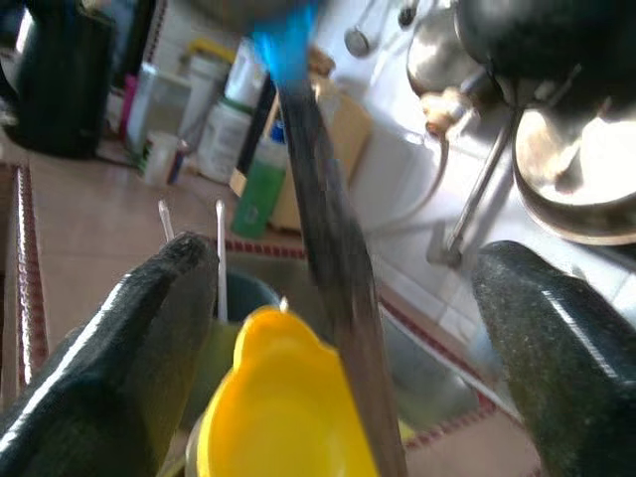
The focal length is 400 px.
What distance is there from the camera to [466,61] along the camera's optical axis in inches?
22.67

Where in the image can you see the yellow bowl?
(283, 422)

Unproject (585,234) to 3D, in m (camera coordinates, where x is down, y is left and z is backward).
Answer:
(0.004, -0.333, -0.496)

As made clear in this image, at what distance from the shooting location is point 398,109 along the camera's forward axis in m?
0.808

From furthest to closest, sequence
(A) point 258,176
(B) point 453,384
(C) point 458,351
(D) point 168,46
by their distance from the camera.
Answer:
(D) point 168,46
(A) point 258,176
(C) point 458,351
(B) point 453,384

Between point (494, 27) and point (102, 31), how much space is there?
658 millimetres

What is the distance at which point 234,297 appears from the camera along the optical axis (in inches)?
12.73

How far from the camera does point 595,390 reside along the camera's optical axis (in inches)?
2.35

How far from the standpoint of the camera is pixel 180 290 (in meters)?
0.075

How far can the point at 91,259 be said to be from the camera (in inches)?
17.37

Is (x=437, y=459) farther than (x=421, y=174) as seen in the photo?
No

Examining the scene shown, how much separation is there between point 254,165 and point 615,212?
1.667 feet

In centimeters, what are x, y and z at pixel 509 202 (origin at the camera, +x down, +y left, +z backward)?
(-4.5, -29.5, -61.9)

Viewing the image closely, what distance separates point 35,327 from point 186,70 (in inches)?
37.47

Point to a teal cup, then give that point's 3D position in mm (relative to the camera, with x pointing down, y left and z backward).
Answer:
(243, 295), at (53, 61, -326)

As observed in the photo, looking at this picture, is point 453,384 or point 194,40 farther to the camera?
point 194,40

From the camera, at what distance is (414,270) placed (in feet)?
2.389

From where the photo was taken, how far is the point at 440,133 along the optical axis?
0.495m

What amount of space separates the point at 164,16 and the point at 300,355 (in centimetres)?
110.1
